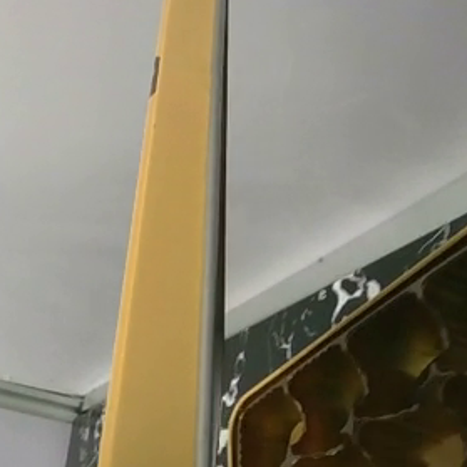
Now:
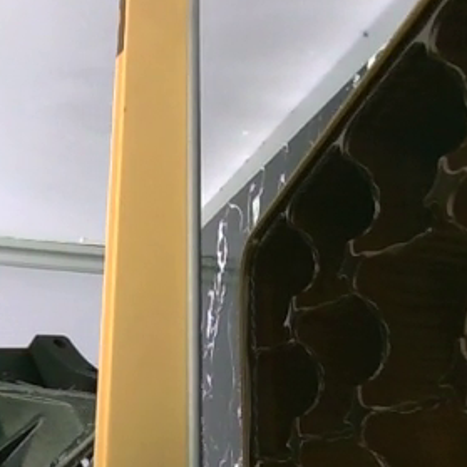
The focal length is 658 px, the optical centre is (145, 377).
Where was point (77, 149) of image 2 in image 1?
[49, 301]
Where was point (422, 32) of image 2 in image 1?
[413, 285]
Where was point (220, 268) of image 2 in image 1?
hidden
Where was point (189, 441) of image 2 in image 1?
moved
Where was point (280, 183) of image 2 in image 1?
[236, 358]
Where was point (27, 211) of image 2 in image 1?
out of view
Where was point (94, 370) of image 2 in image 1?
out of view
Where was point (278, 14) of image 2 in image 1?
[260, 235]
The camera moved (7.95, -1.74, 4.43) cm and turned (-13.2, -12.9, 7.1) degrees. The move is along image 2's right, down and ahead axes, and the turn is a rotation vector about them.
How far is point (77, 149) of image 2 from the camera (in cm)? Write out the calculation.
In image 1: (49, 301)
Lens distortion: small
Corrected for the turn = (49, 301) rotated by (13.2, 12.9, -7.1) degrees = (178, 145)
Parallax in x = 178 - 77 = 101 px
Pixels from centre = 178 - 145 = 33 px
Depth = (focal length · move right - pixels from centre · move ahead) / parallax = (658 · 7.95 - 33 · 4.43) / 101 = (5231.1 - 146.19) / 101 = 5084.91 / 101 = 50.3 cm
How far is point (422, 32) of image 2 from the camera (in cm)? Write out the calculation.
In image 1: (413, 285)
Lens distortion: small
Corrected for the turn = (413, 285) rotated by (13.2, 12.9, -7.1) degrees = (609, 46)
Parallax in x = 609 - 422 = 187 px
Pixels from centre = 609 - 145 = 464 px
Depth = (focal length · move right - pixels from centre · move ahead) / parallax = (658 · 7.95 - 464 · 4.43) / 187 = (5231.1 - 2055.52) / 187 = 3175.58 / 187 = 17.0 cm
